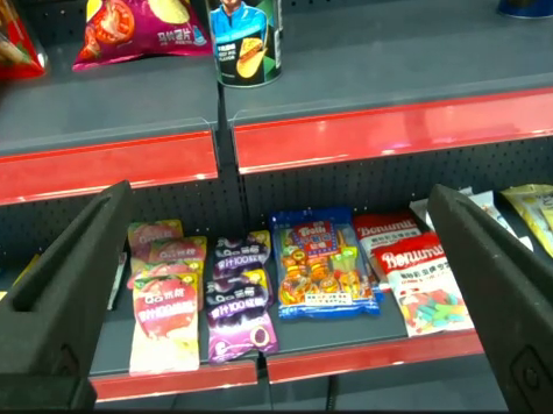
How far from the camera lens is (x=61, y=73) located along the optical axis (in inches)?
18.03

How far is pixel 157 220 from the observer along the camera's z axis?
0.763 metres

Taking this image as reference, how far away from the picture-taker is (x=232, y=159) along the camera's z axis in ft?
1.106

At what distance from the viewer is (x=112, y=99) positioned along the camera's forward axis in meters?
0.382

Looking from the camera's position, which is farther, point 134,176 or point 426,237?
point 426,237

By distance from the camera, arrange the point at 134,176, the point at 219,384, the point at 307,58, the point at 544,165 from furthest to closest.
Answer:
the point at 544,165 > the point at 219,384 > the point at 307,58 > the point at 134,176

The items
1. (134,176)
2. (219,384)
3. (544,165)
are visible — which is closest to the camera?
(134,176)

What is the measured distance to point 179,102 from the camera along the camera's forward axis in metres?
0.359

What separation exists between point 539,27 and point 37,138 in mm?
537

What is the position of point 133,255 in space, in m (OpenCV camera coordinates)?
(-0.282, 0.096, 0.735)

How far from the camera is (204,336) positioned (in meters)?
0.609

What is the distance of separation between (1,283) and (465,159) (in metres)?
0.987

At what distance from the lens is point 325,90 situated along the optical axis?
0.358 m

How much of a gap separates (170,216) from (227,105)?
46.0 centimetres

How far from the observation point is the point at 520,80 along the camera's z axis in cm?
33.4

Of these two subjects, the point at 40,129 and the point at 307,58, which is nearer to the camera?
the point at 40,129

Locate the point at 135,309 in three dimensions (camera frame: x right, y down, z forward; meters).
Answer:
(-0.239, 0.175, 0.629)

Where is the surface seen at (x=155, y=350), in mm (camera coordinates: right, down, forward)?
(-193, 229, 591)

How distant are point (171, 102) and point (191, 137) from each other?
0.213ft

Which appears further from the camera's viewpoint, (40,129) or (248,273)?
(248,273)

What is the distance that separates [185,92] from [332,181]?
442 mm

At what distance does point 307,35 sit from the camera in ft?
1.591

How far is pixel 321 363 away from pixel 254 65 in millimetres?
458
